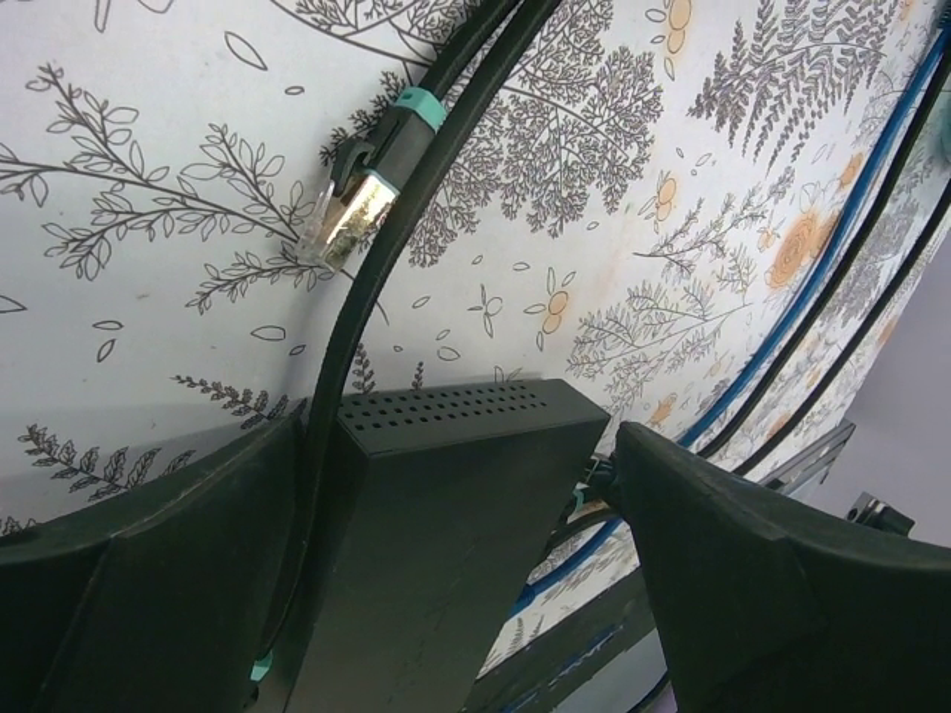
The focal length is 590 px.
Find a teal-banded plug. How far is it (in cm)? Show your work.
Position in the image: (375, 167)
Edge pixels: (312, 261), (420, 89)
Apparent size = √((420 - 312)² + (261 - 89)²) = 203 px
True size ≈ 4.5 cm
Distance from the camera = focal length · true size / apparent size = 590 · 4.5 / 203 = 13.1 cm
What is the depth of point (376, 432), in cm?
14.4
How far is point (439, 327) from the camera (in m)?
0.172
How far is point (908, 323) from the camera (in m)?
0.627
